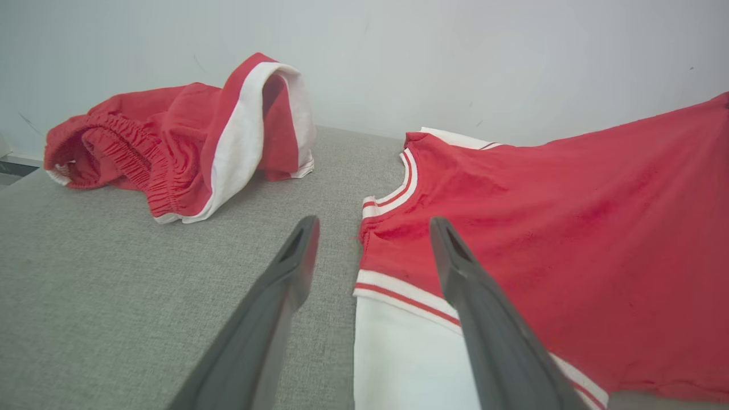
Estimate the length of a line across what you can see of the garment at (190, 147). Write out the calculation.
Physical size ≈ 21.2 cm
Edges: (65, 185), (311, 112)
Size in the image = √((311 − 65)² + (185 − 112)²) = 257 px
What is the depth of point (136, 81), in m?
0.548
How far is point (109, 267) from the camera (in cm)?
17.6
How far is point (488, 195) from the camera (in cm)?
28.5
